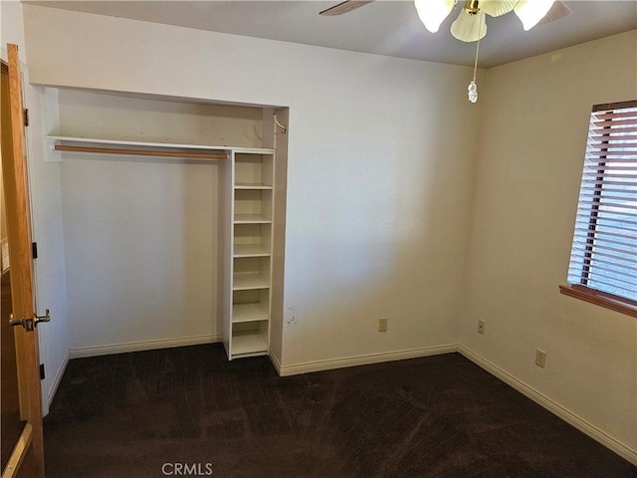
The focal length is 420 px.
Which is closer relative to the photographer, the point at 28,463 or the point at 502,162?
the point at 28,463

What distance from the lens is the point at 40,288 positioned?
8.36 feet

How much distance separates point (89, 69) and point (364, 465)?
2847 millimetres

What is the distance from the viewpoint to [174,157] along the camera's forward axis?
3.45 meters

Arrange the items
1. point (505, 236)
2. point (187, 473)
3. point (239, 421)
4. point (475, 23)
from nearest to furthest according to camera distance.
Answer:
point (475, 23), point (187, 473), point (239, 421), point (505, 236)

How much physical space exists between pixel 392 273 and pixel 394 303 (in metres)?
0.27

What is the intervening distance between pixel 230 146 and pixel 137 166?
756 millimetres

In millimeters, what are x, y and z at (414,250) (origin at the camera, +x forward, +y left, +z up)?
(3576, -818, -97)

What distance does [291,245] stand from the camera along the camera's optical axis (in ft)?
10.5

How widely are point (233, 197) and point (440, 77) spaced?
1.92 metres

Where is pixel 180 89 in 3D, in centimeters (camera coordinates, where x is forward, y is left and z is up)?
(275, 90, 98)

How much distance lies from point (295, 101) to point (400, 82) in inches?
34.4

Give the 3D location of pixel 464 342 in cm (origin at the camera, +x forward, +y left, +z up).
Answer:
(383, -133, -94)

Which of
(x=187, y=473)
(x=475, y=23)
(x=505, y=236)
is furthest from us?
(x=505, y=236)

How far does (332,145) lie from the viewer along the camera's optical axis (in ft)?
10.4

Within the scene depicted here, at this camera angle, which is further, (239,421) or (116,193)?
(116,193)

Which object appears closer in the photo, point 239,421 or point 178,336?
point 239,421

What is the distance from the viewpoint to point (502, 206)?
337 cm

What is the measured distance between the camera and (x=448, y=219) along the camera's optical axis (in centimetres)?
363

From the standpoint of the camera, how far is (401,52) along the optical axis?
3072mm

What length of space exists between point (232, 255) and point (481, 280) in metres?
2.11

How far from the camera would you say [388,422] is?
2750 mm

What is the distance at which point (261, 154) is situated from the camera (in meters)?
3.60
